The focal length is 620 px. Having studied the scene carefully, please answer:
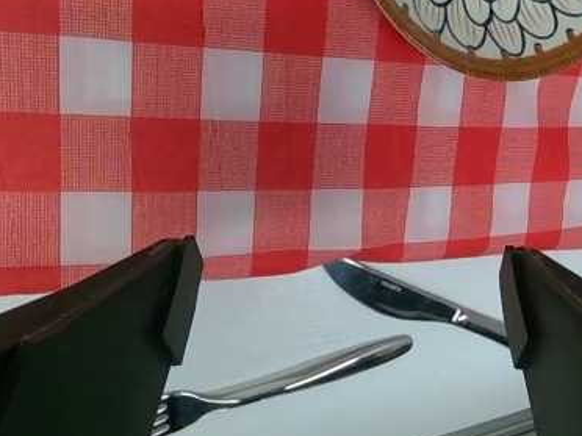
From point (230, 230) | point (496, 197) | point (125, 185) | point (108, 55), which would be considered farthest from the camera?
point (496, 197)

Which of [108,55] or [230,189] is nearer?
[108,55]

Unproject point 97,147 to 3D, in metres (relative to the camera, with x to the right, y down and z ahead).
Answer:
(-0.080, -0.030, 0.269)

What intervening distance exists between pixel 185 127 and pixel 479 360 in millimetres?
268

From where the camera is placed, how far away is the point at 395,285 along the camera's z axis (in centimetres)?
36.1

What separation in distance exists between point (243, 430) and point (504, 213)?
198mm

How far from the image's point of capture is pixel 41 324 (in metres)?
0.099

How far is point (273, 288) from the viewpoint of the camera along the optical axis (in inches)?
13.12

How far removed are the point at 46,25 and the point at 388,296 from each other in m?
0.226

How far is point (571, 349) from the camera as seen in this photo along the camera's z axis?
100 mm

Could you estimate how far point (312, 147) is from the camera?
0.297 m

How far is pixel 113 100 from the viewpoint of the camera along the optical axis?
0.263 m

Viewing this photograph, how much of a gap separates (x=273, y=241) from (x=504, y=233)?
0.142 metres

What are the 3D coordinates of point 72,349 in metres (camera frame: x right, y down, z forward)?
(-0.033, 0.020, 0.101)

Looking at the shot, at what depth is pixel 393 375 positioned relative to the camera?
0.394m

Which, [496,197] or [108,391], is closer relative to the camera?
[108,391]

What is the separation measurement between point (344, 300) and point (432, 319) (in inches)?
2.66

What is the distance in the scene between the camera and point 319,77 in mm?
286

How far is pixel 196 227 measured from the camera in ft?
0.957

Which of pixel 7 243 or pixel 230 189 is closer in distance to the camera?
pixel 7 243

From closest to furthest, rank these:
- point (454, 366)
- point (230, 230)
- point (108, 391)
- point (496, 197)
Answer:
point (108, 391) → point (230, 230) → point (496, 197) → point (454, 366)

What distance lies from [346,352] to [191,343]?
0.096 metres

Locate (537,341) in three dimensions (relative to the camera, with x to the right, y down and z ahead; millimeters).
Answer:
(50, 25, 122)
